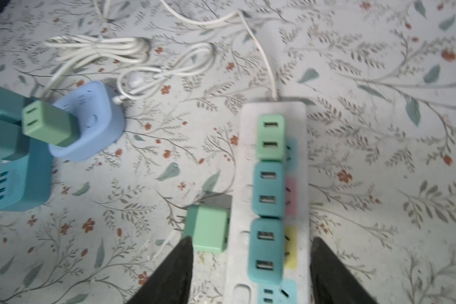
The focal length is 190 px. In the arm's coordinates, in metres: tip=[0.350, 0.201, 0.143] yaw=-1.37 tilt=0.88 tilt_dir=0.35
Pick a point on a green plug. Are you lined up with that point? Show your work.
Green plug: pixel (49, 123)
Spot straight below the gripper: (262, 239)
Gap right in the image ≈ -0.251 m
Gap up in the image ≈ 0.113 m
Image right, in the arm's axes = (cos(yaw), sin(yaw)) = (cos(-1.37), sin(-1.37)) = (0.199, -0.980)
Image up, in the arm's axes = (-sin(yaw), cos(yaw)) = (0.980, 0.199)
Move = gap right × image right + gap up × image up = -0.251 × (0.199, -0.980) + 0.113 × (0.980, 0.199) = (0.061, 0.268) m
New position = tip + move = (0.350, 0.201) + (0.061, 0.268) = (0.411, 0.469) m
Distance to move = √(0.061² + 0.268²) = 0.275 m
Lined up (within 0.02 m)? 0.275 ≥ 0.02, so no
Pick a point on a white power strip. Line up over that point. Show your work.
White power strip: pixel (241, 302)
Spot straight below the gripper: (262, 239)
Gap right in the image ≈ -0.024 m
Gap up in the image ≈ -0.050 m
Image right, in the arm's axes = (cos(yaw), sin(yaw)) = (cos(-1.37), sin(-1.37)) = (0.199, -0.980)
Image up, in the arm's axes = (-sin(yaw), cos(yaw)) = (0.980, 0.199)
Move = gap right × image right + gap up × image up = -0.024 × (0.199, -0.980) + (-0.050) × (0.980, 0.199) = (-0.054, 0.014) m
New position = tip + move = (0.350, 0.201) + (-0.054, 0.014) = (0.296, 0.215) m
Distance to move = √((-0.054)² + 0.014²) = 0.056 m
Lined up before the move (within 0.02 m)? 0.056 ≥ 0.02, so no
